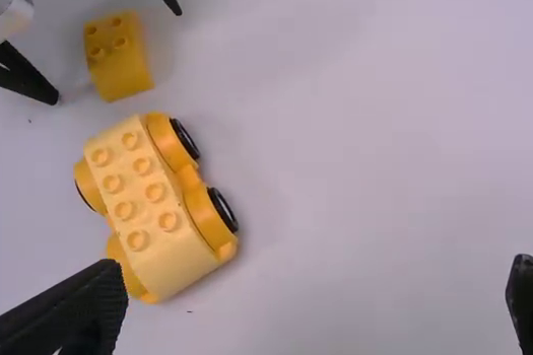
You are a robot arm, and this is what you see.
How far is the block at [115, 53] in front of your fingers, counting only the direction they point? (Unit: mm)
roughly 169 mm
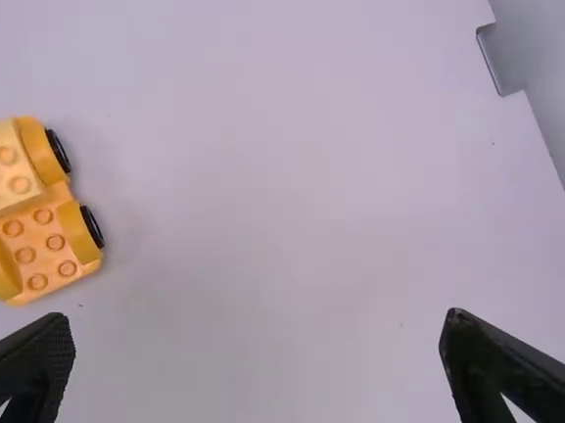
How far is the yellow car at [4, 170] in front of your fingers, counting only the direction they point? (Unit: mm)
roughly 105 mm
